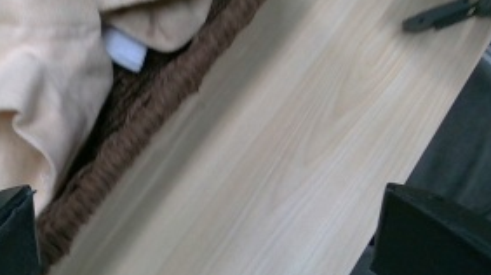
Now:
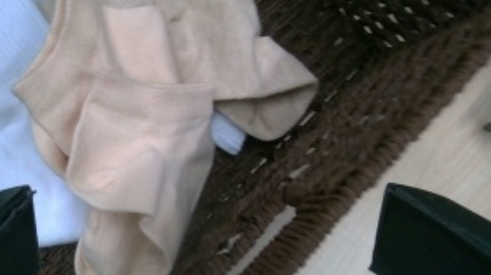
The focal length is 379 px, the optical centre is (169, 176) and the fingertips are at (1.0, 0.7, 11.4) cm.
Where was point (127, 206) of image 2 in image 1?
out of view
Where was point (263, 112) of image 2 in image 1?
[160, 21]
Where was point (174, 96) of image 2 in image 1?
out of view
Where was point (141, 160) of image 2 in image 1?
[16, 67]
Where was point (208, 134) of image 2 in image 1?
[100, 47]
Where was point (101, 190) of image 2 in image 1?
out of view
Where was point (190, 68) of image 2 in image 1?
out of view
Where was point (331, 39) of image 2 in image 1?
out of view
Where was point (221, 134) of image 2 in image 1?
[120, 50]
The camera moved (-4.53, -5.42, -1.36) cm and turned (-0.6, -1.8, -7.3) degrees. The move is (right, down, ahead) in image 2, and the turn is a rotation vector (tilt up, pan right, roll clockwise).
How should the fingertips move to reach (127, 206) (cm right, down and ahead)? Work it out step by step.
Same point in image 1: out of view, so can't triangulate
Estimated depth ≈ 17.7 cm
Right of the camera = (x − centre x) × depth / focal length = (127 − 169) × 17.7 / 379 = -2.0 cm
Down from the camera = (y − centre y) × depth / focal length = (206 − 176) × 17.7 / 379 = 1.4 cm
From the fingertips = (right, down, depth) − fingertips = (-2.0, 1.4, 17.7) − (1.0, 0.7, 11.4) = (-3.0, 0.7, 6.3) cm
Between the fingers? no
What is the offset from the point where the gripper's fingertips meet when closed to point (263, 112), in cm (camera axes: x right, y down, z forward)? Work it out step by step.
Same point in image 1: (160, 21)
Lens distortion: small
Corrected for the turn = (160, 21) rotated by (0.6, 1.8, 7.3) degrees = (192, 17)
Disparity in y = 17 − 112 = -95 px
Pixels from centre = 17 − 176 = -159 px
Depth = (focal length × move down − pixels from centre × move ahead) / disparity = (379 × (-5.42) − (-159) × (-1.36)) / (-95) = (-2054.18 − 216.24) / (-95) = -2270.42 / (-95) = 23.9 cm
Right of the camera = (x − centre x) × depth / focal length = (263 − 169) × 23.9 / 379 = 5.9 cm
Down from the camera = (y − centre y) × depth / focal length = (112 − 176) × 23.9 / 379 = -4.0 cm
From the fingertips = (right, down, depth) − fingertips = (5.9, -4.0, 23.9) − (1.0, 0.7, 11.4) = (4.9, -4.7, 12.5) cm
Between the fingers? no
